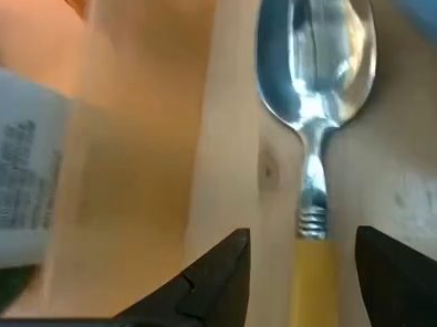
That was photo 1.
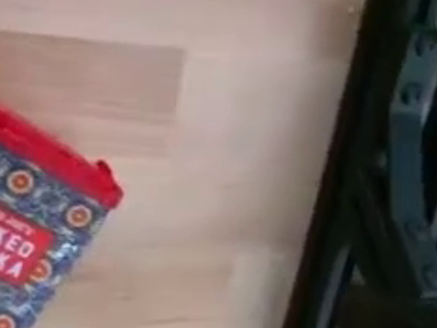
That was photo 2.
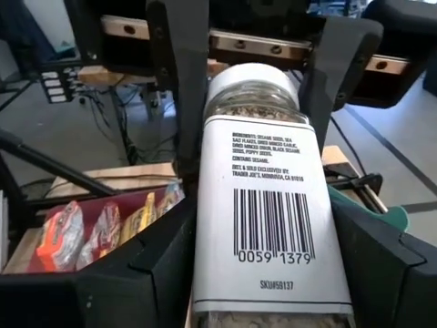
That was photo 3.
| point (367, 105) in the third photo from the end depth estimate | 4.6 inches. |
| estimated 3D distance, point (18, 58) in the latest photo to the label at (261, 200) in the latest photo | 183.7 inches. |
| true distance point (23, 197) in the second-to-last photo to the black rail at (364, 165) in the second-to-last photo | 6.1 inches. |
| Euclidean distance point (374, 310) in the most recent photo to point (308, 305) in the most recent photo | 0.7 inches. |
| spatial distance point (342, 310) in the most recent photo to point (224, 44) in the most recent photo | 5.5 inches. |
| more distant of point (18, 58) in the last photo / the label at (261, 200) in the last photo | Point (18, 58) in the last photo. |
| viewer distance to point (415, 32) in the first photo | 4.6 inches. |
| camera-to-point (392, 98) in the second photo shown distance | 10.6 inches. |
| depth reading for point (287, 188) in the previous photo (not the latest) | 11.4 inches. |
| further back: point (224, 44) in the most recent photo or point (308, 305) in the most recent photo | Point (224, 44) in the most recent photo. |
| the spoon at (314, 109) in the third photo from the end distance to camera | 4.5 inches. |
